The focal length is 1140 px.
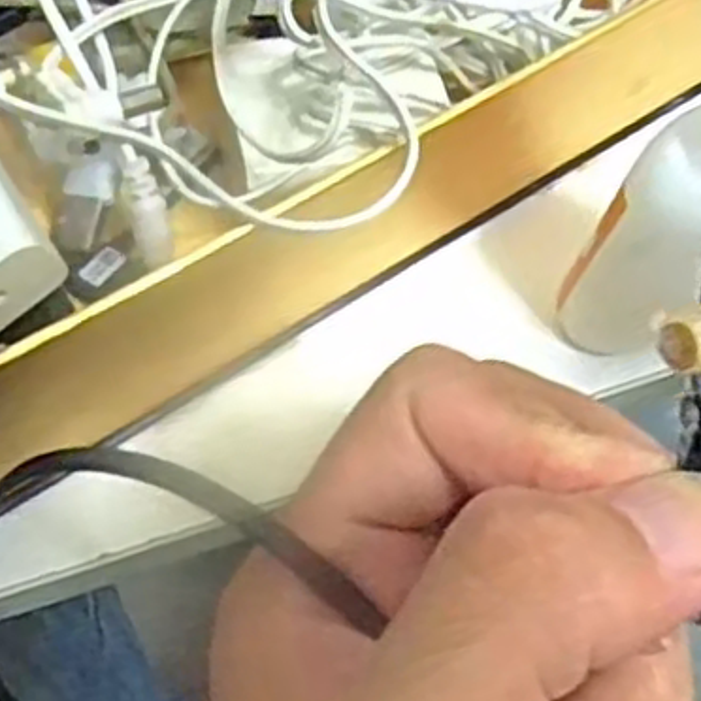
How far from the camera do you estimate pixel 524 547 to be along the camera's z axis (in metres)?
0.135

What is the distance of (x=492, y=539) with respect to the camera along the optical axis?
5.36 inches

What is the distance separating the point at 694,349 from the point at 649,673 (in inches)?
2.43

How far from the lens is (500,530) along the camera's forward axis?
5.38 inches

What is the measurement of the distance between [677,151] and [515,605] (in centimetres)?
11.4

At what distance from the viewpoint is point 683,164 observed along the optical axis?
0.215m

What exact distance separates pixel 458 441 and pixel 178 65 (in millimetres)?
142

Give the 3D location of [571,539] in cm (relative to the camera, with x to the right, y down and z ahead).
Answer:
(2.5, 2.1, 13.7)

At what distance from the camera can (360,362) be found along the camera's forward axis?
269 millimetres

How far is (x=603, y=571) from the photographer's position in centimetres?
13.8

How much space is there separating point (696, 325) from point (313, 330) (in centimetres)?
14.2

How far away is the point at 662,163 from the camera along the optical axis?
21.8cm

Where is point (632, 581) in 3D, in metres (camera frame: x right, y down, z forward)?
(0.033, 0.026, 0.139)

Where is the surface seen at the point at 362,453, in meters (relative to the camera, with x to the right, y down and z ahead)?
(0.002, 0.015, 0.174)

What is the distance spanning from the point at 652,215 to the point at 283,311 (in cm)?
8.7

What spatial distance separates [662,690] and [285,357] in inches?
4.67

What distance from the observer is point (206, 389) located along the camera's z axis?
258mm

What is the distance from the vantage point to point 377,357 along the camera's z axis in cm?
27.0
